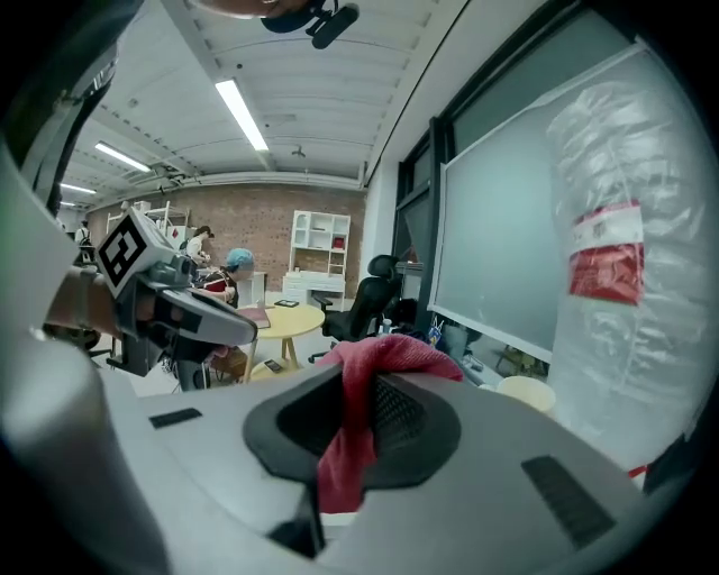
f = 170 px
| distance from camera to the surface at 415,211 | 184 centimetres |
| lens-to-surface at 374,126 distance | 177 centimetres |
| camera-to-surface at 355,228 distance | 327 centimetres |
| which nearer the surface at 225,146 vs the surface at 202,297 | The surface at 202,297 |
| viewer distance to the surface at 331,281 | 282 centimetres |
